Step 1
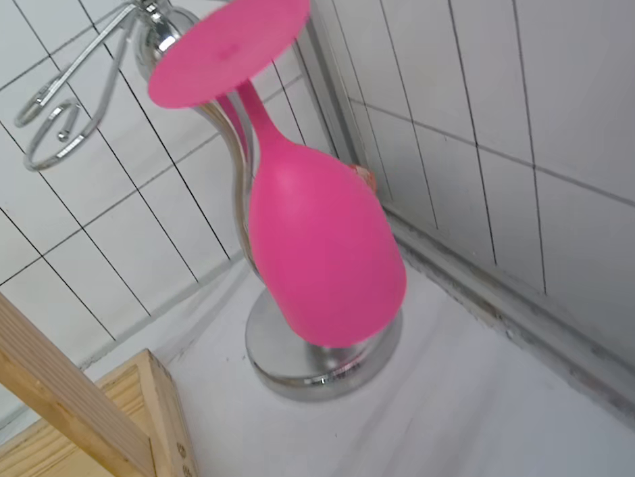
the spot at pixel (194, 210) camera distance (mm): 525
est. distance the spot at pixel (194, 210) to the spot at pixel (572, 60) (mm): 372
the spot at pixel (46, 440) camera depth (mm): 399
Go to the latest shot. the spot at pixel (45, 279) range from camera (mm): 489
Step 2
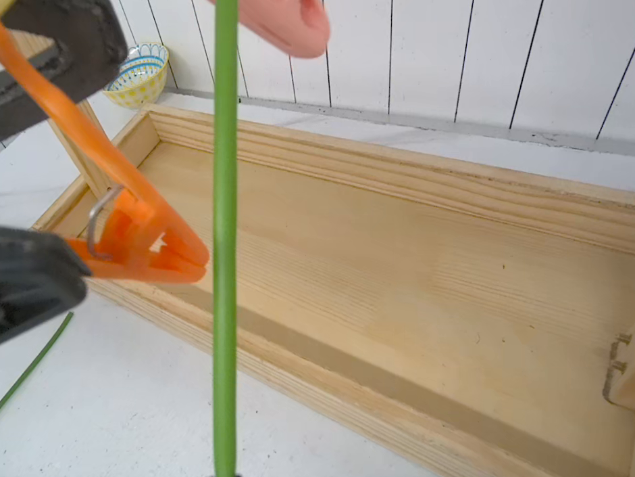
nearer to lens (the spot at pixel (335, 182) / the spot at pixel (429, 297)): spot at pixel (429, 297)
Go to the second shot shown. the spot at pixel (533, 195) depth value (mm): 425
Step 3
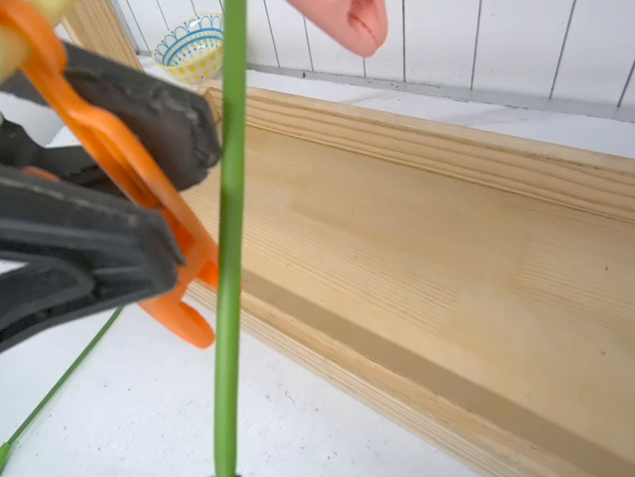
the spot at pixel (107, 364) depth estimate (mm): 414
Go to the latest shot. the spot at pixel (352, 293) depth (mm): 414
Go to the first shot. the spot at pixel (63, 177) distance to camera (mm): 451
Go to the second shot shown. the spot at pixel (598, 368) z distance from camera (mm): 370
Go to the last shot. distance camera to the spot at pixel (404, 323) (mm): 391
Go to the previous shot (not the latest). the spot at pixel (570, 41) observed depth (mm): 486
